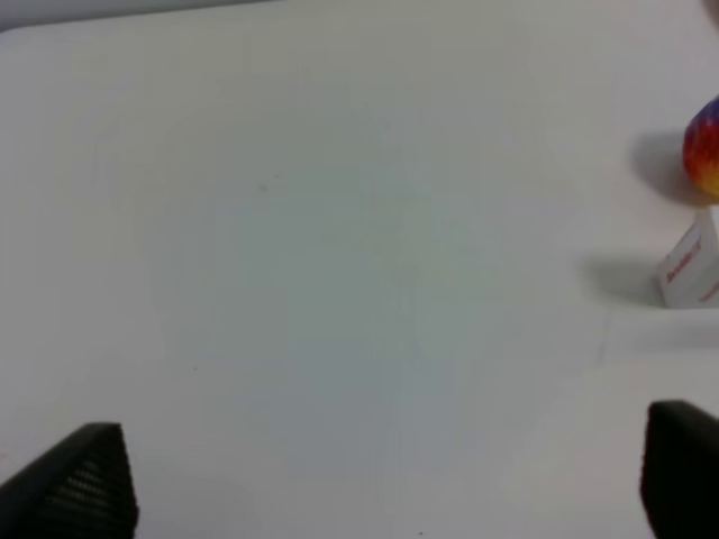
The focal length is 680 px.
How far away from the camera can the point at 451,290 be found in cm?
42.4

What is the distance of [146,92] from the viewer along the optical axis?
0.539 m

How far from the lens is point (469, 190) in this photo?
0.468m

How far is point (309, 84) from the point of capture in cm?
53.5

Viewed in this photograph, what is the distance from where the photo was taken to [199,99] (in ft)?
1.746

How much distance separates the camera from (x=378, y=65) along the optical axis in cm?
54.4

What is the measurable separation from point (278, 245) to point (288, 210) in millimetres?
29

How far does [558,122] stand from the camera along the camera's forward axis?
500mm

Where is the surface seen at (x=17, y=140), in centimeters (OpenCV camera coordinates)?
(-25.5, -9.3, 51.6)

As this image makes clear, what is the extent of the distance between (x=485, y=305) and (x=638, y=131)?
188mm

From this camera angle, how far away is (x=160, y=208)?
1.550 ft

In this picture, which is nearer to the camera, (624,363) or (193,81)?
(624,363)

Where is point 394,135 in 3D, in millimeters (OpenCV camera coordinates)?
(27, -95, 500)

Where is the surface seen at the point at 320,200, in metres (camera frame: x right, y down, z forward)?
(-0.026, -0.045, 0.469)

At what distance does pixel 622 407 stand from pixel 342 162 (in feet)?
0.801

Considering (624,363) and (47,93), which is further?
(47,93)

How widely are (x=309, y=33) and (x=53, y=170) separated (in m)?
0.231

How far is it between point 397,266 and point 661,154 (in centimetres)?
20.7

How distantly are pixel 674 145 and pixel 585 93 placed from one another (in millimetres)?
75

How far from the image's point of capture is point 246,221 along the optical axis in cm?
46.2

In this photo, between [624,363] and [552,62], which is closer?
[624,363]
